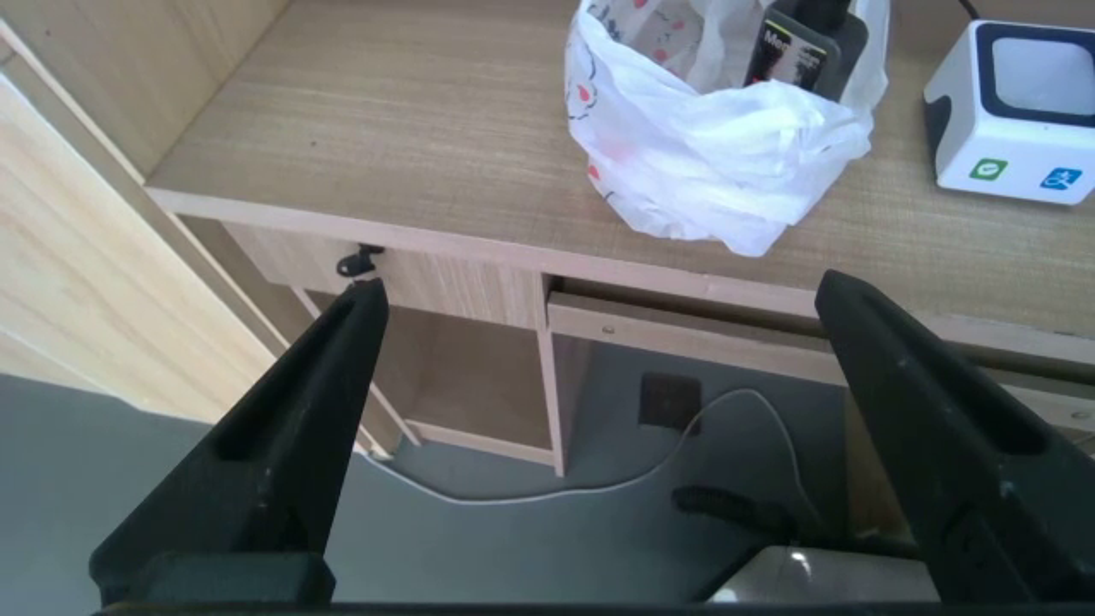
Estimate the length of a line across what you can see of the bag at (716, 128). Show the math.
Real size ≈ 17.8 cm
Edges: (570, 128), (871, 128)
Apparent size = 871 - 570 = 301 px
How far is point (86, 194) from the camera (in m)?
0.44
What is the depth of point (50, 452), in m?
1.13
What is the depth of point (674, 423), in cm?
106.5
